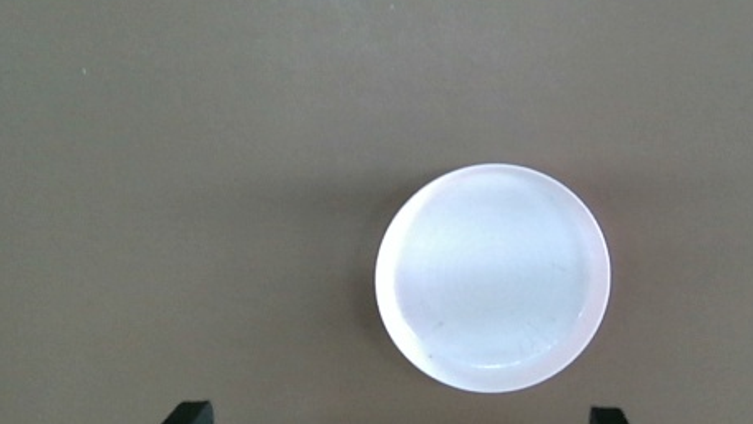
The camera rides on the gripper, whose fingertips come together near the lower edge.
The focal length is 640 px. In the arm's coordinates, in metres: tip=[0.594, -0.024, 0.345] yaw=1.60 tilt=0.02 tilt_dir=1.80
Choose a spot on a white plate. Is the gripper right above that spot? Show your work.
White plate: at (495, 256)
Where the gripper would land: (421, 216)
Gap right in the image ≈ 0.059 m
Gap up in the image ≈ -0.035 m
Image right, in the arm's axes = (cos(yaw), sin(yaw)) = (cos(1.60), sin(1.60)) = (-0.029, 1.000)
Image up, in the arm's axes = (-sin(yaw), cos(yaw)) = (-1.000, -0.029)
Move = gap right × image right + gap up × image up = 0.059 × (-0.029, 1.000) + (-0.035) × (-1.000, -0.029) = (0.033, 0.060) m
Goal = tip + move = (0.594, -0.024) + (0.033, 0.060) = (0.627, 0.036) m
Distance to move = √(0.033² + 0.060²) = 0.068 m
Lined up (within 0.02 m)? 0.068 ≥ 0.02, so no
